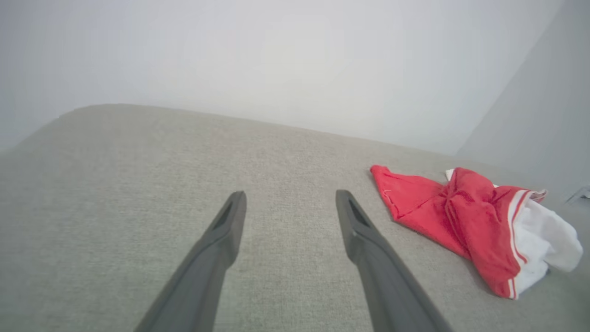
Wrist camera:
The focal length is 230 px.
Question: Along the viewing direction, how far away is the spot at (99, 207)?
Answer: About 8.6 inches.

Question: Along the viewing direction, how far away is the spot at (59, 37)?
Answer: About 17.8 inches.

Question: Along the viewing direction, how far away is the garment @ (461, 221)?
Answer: About 10.6 inches.

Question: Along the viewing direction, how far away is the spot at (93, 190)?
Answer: About 9.1 inches.

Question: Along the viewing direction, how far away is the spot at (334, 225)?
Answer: About 10.2 inches.

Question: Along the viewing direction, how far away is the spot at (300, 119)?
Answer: About 25.1 inches.

